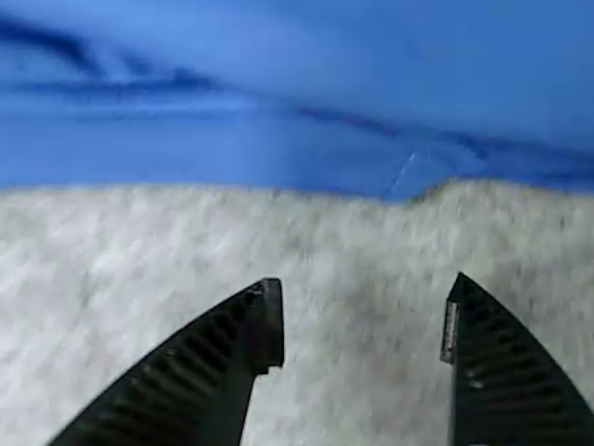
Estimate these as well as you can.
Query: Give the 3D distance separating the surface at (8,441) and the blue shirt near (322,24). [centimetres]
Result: 14.5 centimeters
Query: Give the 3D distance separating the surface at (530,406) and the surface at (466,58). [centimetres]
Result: 8.6 centimeters
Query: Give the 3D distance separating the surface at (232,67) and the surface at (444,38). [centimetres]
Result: 5.2 centimeters
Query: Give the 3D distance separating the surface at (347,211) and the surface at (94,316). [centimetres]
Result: 7.4 centimeters
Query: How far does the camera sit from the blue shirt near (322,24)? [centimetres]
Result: 14.0 centimeters
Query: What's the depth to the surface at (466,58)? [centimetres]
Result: 14.3 centimeters
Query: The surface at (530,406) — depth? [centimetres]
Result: 9.0 centimeters
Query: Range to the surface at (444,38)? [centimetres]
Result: 14.1 centimeters
